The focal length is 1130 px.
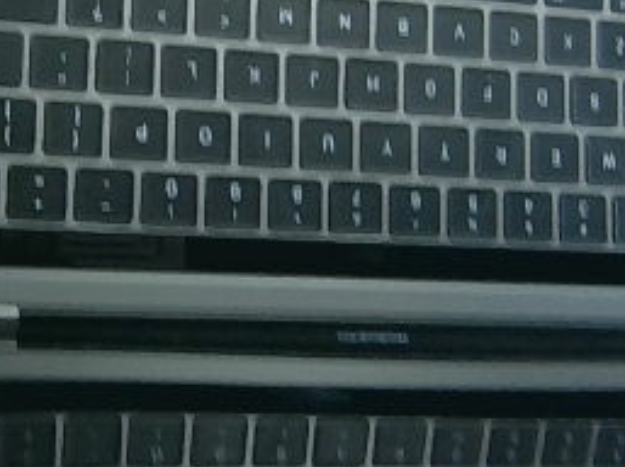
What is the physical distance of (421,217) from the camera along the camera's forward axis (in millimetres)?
349

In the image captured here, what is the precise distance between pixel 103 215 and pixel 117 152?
19 millimetres

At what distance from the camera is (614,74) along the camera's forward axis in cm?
37.4

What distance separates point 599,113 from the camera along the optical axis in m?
0.37

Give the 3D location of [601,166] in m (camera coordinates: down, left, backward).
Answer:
(-0.022, -0.091, -0.370)

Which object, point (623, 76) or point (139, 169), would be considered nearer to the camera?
point (139, 169)

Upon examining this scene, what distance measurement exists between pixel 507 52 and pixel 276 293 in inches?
4.20

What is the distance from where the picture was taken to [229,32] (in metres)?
0.33

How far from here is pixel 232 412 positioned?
0.835 ft

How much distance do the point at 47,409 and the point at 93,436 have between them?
0.074 feet

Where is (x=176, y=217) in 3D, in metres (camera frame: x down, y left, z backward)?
(-0.004, 0.039, -0.324)

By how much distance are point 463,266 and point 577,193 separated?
0.151 feet

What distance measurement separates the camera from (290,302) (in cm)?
33.5

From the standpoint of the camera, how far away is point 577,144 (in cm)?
36.8

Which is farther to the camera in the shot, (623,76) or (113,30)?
(623,76)

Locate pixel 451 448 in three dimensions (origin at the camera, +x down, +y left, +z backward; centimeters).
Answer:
(4.4, -2.8, -24.2)

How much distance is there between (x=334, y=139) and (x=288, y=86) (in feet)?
0.07

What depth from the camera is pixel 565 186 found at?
0.37m

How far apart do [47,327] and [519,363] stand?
0.450 ft

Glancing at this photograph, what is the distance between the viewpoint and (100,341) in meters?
0.31

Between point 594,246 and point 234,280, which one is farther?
point 594,246
